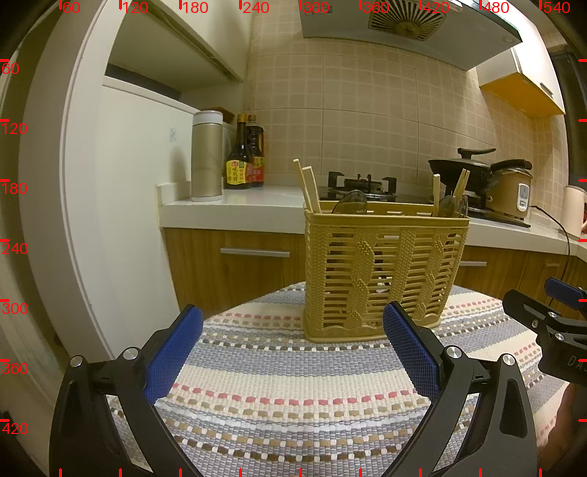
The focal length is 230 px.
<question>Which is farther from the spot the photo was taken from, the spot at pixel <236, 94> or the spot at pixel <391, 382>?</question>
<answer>the spot at pixel <236, 94></answer>
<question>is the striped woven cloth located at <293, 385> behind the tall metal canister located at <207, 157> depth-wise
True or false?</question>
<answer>false</answer>
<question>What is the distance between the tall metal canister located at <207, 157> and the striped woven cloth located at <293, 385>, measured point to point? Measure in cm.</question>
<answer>44.3 centimeters</answer>
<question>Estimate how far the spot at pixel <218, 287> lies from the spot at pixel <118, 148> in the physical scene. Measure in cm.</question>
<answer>36.4 centimeters</answer>
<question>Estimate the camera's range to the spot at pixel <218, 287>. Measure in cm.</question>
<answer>48.6 centimeters</answer>
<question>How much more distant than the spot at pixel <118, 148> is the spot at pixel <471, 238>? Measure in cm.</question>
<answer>9.9 centimeters</answer>
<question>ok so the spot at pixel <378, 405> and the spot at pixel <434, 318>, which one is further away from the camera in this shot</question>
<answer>the spot at pixel <434, 318></answer>
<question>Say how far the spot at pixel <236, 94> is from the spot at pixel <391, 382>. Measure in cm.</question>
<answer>110.9 centimeters</answer>
